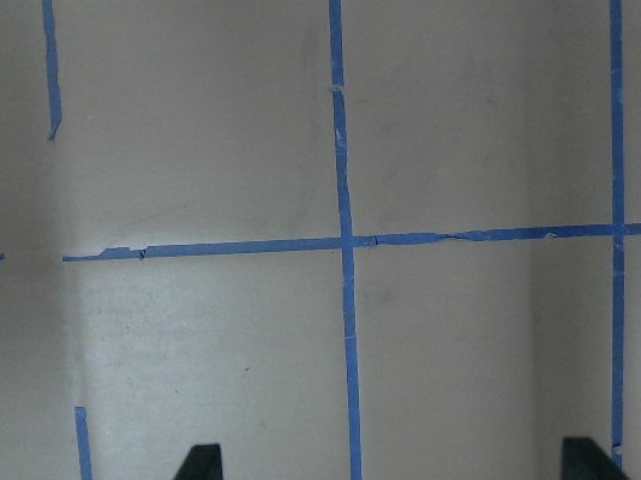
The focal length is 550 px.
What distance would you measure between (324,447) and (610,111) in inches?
15.19

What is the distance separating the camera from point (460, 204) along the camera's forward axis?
475mm

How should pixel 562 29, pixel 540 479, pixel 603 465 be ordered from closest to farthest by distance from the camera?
1. pixel 603 465
2. pixel 562 29
3. pixel 540 479

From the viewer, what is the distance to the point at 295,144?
18.86 inches

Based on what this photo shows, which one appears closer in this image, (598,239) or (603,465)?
(603,465)

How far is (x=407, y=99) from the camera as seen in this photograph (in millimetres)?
471

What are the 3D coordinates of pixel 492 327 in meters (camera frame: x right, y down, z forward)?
(0.152, 0.077, 0.481)

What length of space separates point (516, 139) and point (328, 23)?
18.8 centimetres

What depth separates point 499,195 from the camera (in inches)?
18.59

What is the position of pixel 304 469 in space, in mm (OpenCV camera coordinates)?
(-15, 208, 500)

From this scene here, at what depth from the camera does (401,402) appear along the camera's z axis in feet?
1.61

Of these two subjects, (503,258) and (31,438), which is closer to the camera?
(503,258)

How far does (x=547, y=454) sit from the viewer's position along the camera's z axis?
487 millimetres

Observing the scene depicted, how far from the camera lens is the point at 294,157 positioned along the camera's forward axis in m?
0.48

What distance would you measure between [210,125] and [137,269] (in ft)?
0.46

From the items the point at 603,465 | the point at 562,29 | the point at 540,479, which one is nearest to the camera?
the point at 603,465

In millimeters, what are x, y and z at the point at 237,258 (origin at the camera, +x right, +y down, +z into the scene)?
(-73, 16, 489)

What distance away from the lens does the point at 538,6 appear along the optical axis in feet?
1.51

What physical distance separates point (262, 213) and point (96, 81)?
179mm

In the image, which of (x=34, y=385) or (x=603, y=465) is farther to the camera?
(x=34, y=385)

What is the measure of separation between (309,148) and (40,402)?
331 mm

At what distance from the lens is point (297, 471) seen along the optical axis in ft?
1.64

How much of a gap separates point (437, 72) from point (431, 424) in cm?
30.8
